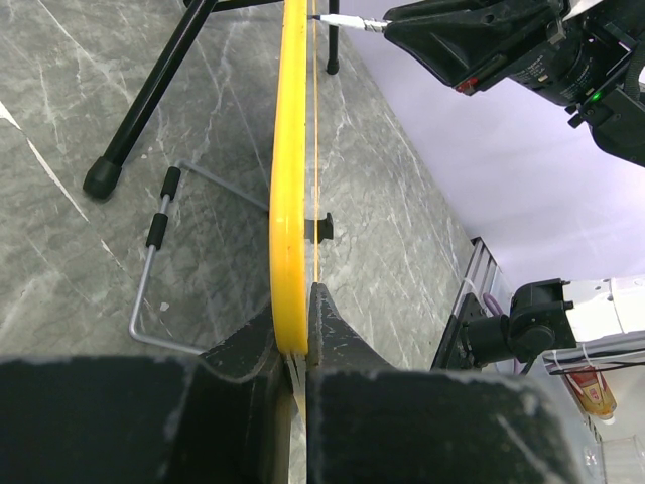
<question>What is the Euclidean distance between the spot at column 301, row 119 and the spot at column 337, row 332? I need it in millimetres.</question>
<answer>50 millimetres</answer>
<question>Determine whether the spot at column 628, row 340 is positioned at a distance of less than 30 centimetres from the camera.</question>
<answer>No</answer>
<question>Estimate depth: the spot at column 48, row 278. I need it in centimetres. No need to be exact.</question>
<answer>23 centimetres</answer>
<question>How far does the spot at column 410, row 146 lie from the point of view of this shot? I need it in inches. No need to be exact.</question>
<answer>29 inches</answer>
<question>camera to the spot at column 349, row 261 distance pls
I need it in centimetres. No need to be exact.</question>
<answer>45 centimetres</answer>
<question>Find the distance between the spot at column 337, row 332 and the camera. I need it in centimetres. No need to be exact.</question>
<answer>10 centimetres</answer>
